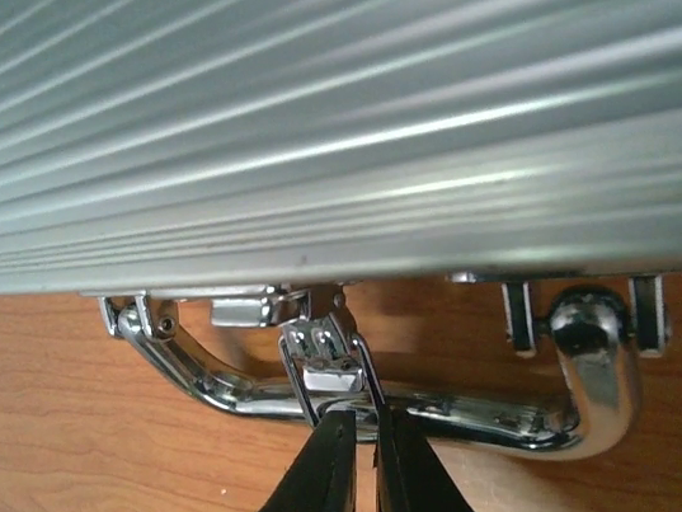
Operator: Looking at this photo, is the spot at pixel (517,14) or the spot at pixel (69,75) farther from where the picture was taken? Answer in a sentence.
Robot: Comparing the spot at pixel (517,14) with the spot at pixel (69,75), the object at greater depth is the spot at pixel (69,75).
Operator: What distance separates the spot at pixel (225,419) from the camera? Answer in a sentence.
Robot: From the viewpoint of this photo, the spot at pixel (225,419) is 14.1 centimetres away.
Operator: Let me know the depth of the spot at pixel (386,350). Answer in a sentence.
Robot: The spot at pixel (386,350) appears at a camera distance of 10.9 centimetres.
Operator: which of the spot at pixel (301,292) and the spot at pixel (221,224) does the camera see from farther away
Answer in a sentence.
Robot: From the camera's viewpoint, the farther of the spot at pixel (301,292) and the spot at pixel (221,224) is the spot at pixel (301,292).
